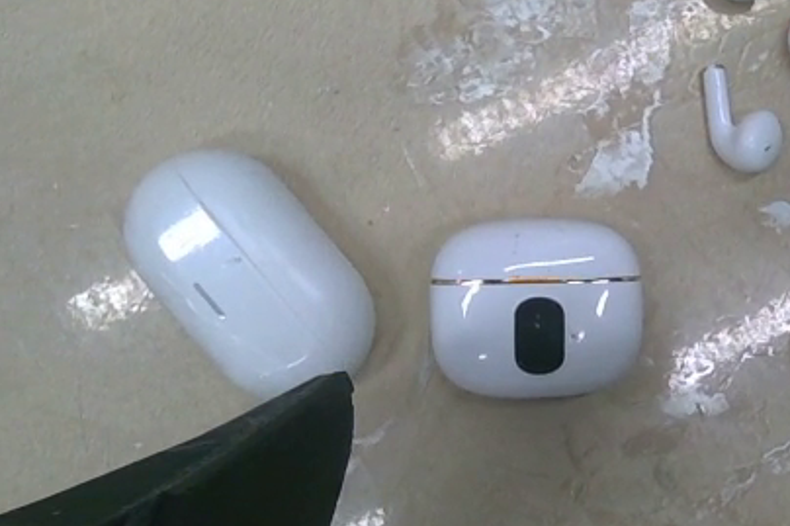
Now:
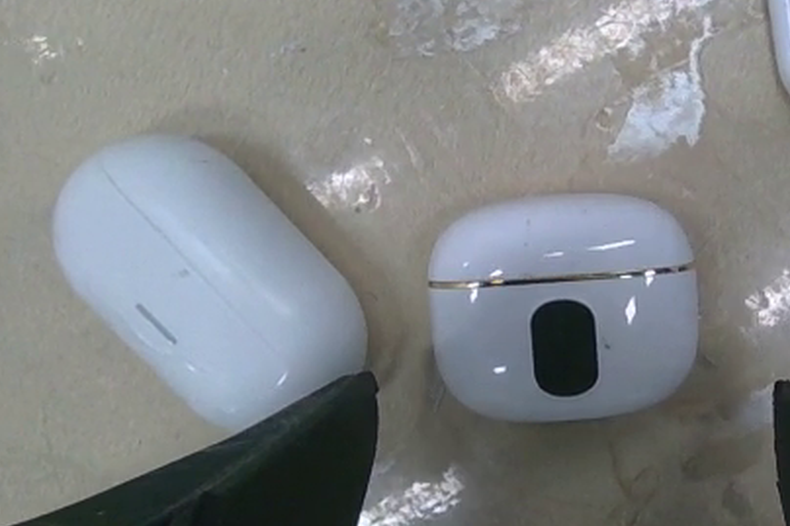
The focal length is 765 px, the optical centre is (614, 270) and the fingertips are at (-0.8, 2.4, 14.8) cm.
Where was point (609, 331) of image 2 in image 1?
[576, 324]
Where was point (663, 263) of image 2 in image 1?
[619, 274]
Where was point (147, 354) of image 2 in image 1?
[197, 326]
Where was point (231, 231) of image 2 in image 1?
[278, 229]
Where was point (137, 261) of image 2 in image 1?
[200, 248]
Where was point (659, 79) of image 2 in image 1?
[619, 135]
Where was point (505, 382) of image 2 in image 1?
[487, 365]
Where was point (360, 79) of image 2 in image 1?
[382, 118]
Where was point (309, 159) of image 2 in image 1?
[334, 179]
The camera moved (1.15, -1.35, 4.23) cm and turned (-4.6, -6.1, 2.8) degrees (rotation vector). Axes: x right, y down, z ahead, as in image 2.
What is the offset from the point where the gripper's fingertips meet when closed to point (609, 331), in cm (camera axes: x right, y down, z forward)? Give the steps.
In image 1: (576, 324)
Lens distortion: small
With the camera's turn undone = (576, 324) rotated by (4.6, 6.1, -2.8) degrees = (659, 262)
Disparity in y = 262 - 331 = -69 px
Pixels from centre = 262 - 270 = -8 px
Depth = (focal length * move down - pixels from centre * move ahead) / disparity = (765 * (-1.35) - (-8) * 4.23) / (-69) = (-1032.75 - (-33.84)) / (-69) = -998.91 / (-69) = 14.5 cm
Right of the camera = (x - centre x) * depth / focal length = (609 - 614) * 14.5 / 765 = -0.1 cm
Down from the camera = (y - centre y) * depth / focal length = (331 - 270) * 14.5 / 765 = 1.2 cm
Offset = (right, down, depth) - fingertips = (-0.1, 1.2, 14.5) - (-0.8, 2.4, 14.8) = (0.7, -1.2, -0.3) cm
Between the fingers? maybe
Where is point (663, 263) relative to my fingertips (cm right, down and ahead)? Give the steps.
In image 1: (619, 274)
Lens distortion: small
With the camera's turn undone = (619, 274) rotated by (4.6, 6.1, -2.8) degrees = (700, 210)
Disparity in y = 210 - 263 = -53 px
Pixels from centre = 210 - 270 = -60 px
Depth = (focal length * move down - pixels from centre * move ahead) / disparity = (765 * (-1.35) - (-60) * 4.23) / (-53) = (-1032.75 - (-253.8)) / (-53) = -778.95 / (-53) = 14.7 cm
Right of the camera = (x - centre x) * depth / focal length = (663 - 614) * 14.7 / 765 = 0.9 cm
Down from the camera = (y - centre y) * depth / focal length = (263 - 270) * 14.7 / 765 = -0.1 cm
Offset = (right, down, depth) - fingertips = (0.9, -0.1, 14.7) - (-0.8, 2.4, 14.8) = (1.7, -2.5, -0.1) cm
Between the fingers? no
